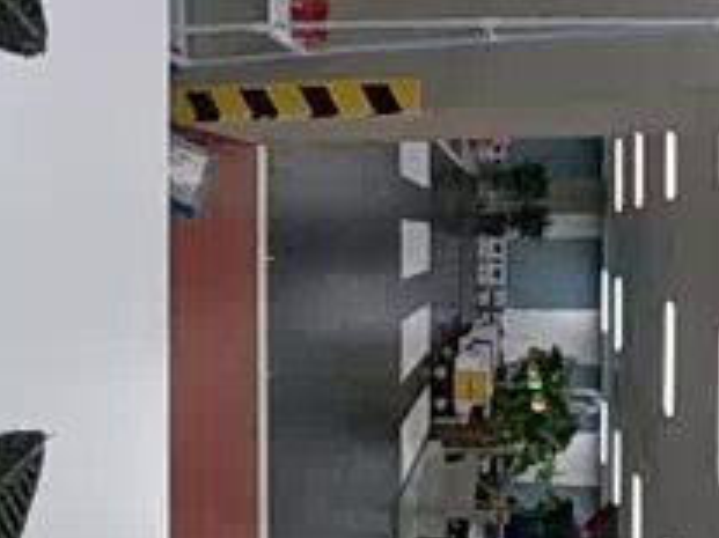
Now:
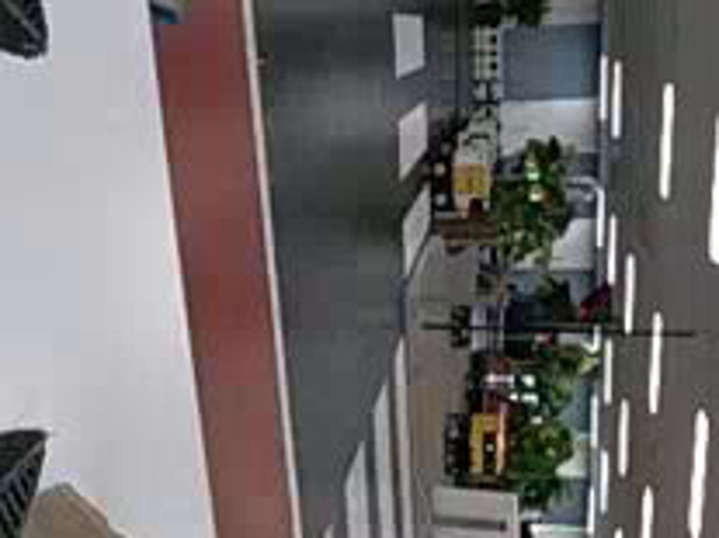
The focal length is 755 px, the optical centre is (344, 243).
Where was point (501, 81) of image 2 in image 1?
[505, 288]
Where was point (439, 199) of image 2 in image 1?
[439, 403]
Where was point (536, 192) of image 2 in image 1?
[538, 402]
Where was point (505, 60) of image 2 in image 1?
[508, 269]
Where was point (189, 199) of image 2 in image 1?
[185, 390]
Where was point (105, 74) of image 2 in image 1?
[117, 279]
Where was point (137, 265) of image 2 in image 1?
[122, 474]
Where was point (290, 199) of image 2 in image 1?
[287, 395]
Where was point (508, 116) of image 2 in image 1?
[511, 323]
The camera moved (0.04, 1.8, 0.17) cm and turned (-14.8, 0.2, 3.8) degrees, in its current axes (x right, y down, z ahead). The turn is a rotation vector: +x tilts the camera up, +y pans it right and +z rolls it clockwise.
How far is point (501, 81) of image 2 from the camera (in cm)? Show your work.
In image 1: (505, 288)
Lens distortion: small
With the camera's turn undone = (505, 288) rotated by (14.8, -0.2, -3.8) degrees = (502, 80)
Parallax in x = 502 - 501 = 1 px, too small to triangulate
Estimated depth ≈ 1233.3 cm
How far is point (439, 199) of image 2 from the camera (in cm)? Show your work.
In image 1: (439, 403)
Lens distortion: small
With the camera's turn undone = (439, 403) rotated by (14.8, -0.2, -3.8) degrees = (438, 199)
Parallax in x = 438 - 439 = -1 px, too small to triangulate
Estimated depth ≈ 926.6 cm
